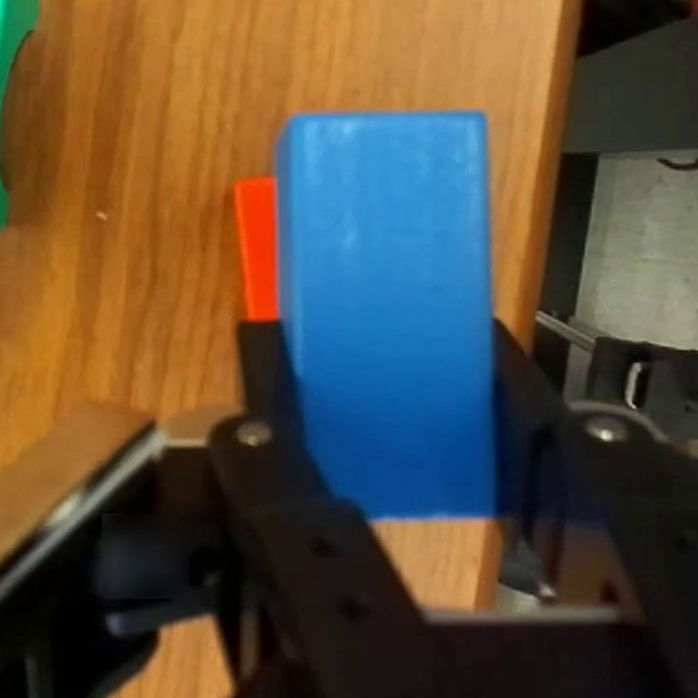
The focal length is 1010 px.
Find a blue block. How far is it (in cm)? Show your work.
Position in the image: (388, 288)
Opposite edges: (378, 113), (386, 521)
Size in the image = √((386 - 378)² + (521 - 113)²) = 408 px
Actual size ≈ 6.2 cm
Depth = focal length · actual size / size in the image = 1010 · 6.2 / 408 = 15.3 cm
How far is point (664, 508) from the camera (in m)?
0.102
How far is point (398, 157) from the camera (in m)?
0.154
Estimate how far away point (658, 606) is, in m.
0.086
